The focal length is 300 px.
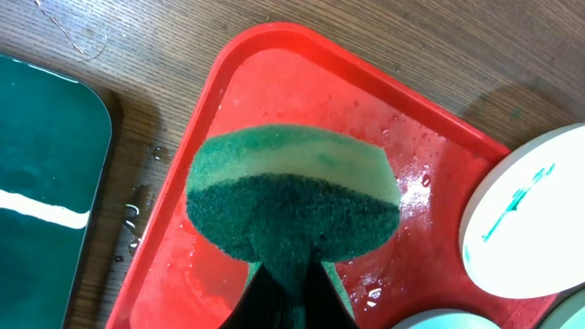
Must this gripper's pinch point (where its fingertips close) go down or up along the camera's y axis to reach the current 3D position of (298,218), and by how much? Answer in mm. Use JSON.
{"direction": "up", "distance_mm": 19}

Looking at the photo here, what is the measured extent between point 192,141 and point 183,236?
3.08 inches

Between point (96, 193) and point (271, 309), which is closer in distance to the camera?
point (271, 309)

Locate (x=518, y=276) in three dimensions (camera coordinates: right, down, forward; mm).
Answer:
(235, 116, 306)

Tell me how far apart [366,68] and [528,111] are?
167 mm

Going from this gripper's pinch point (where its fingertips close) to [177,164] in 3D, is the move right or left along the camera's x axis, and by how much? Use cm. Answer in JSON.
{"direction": "left", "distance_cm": 7.6}

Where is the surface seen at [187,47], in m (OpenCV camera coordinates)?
(-0.069, -0.077, 0.192)

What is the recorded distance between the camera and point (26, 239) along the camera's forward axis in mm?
205

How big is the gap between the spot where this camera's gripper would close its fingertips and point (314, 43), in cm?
14.9

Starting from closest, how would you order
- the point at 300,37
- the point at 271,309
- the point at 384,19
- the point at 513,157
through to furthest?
the point at 271,309 → the point at 300,37 → the point at 384,19 → the point at 513,157

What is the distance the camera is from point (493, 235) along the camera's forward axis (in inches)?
11.01

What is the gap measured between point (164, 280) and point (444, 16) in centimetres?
29.7

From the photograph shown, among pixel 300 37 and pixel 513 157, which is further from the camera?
pixel 513 157

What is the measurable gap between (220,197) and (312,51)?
0.151 metres

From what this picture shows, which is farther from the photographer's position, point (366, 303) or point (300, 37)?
point (366, 303)

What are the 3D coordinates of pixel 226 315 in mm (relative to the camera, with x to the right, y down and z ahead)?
(-59, 131, 258)

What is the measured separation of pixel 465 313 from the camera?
0.993 ft

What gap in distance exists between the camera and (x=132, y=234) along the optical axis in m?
0.220

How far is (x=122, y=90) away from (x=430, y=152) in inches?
9.29

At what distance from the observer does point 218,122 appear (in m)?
0.207

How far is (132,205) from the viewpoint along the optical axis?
0.214 metres

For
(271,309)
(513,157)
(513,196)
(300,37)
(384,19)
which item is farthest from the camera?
(513,196)

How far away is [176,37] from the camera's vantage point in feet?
0.622

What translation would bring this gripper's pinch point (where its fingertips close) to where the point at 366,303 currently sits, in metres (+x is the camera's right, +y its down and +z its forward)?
(0.072, 0.100, 0.190)

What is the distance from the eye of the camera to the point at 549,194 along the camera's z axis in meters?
0.270

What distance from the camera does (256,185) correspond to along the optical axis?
0.077m

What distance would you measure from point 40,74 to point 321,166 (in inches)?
7.68
